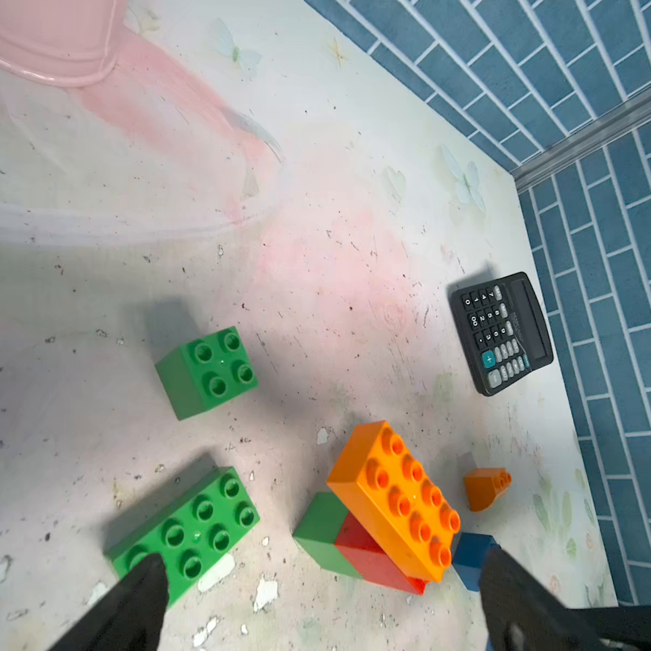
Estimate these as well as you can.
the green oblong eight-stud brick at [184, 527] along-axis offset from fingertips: 2.1in
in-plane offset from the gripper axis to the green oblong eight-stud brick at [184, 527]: left 2.5in, down 2.2in
